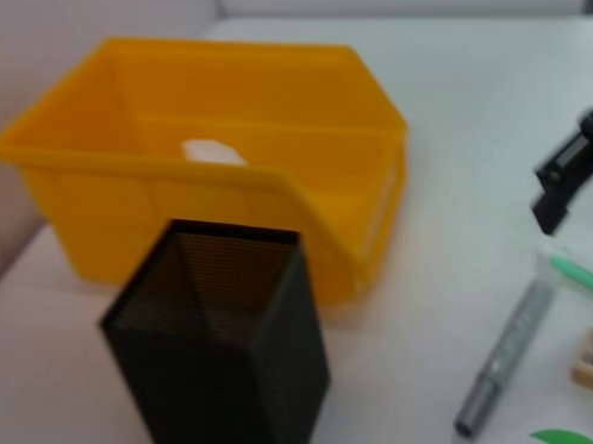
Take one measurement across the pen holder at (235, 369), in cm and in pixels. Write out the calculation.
True size ≈ 10.7 cm
Opposite edges: (104, 332), (319, 332)
Size in pixels = 319 - 104 = 215 px
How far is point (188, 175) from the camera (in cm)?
38.3
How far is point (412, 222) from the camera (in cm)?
50.6
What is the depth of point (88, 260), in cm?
46.9
